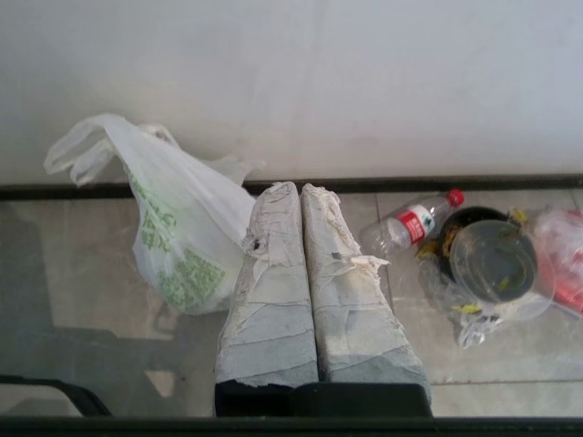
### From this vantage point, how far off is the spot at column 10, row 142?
59.9 centimeters

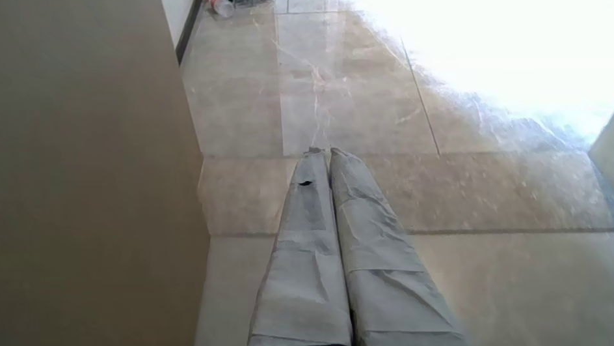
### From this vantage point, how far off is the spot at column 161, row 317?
59.6 centimeters

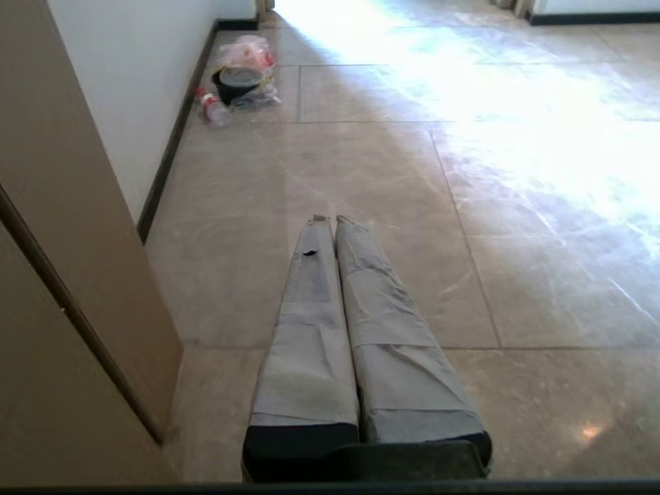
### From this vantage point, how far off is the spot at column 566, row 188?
122.9 centimeters

